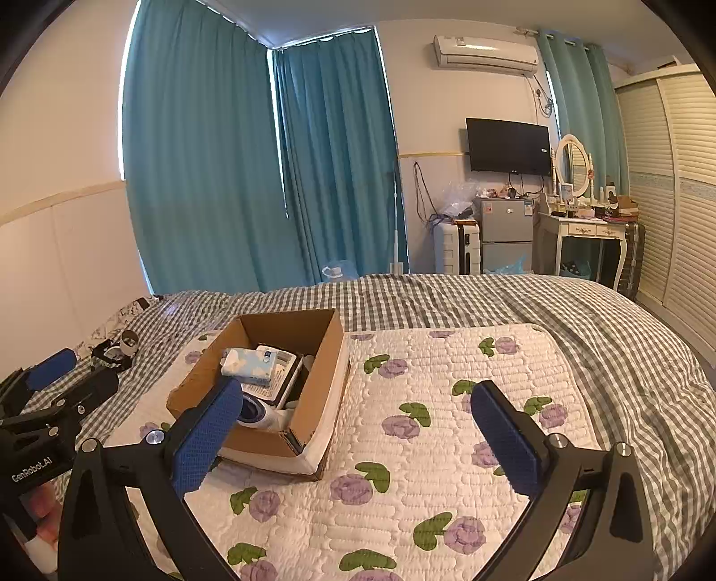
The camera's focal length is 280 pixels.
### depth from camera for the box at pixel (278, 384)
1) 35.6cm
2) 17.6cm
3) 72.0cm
1) 35.6cm

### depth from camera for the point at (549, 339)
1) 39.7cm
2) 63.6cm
1) 39.7cm

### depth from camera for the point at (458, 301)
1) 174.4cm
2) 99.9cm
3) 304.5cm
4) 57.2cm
4) 57.2cm

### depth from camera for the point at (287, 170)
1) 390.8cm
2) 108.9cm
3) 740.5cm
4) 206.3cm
4) 206.3cm

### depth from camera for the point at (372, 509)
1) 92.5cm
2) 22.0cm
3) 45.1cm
2) 22.0cm

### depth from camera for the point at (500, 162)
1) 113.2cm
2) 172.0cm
2) 172.0cm

